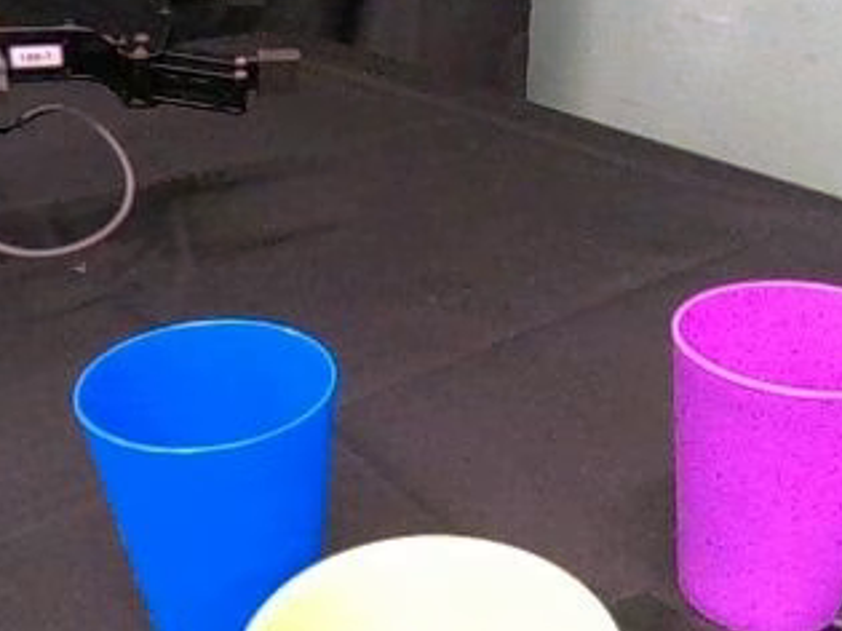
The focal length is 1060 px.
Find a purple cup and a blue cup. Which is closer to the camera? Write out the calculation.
Purple cup: pixel (787, 541), depth ≈ 25.9 cm
Blue cup: pixel (204, 415), depth ≈ 29.2 cm
Compare the depths: 25.9 < 29.2
Answer: purple cup
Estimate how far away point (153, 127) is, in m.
0.712
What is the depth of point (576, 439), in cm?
37.2
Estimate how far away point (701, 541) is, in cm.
27.7
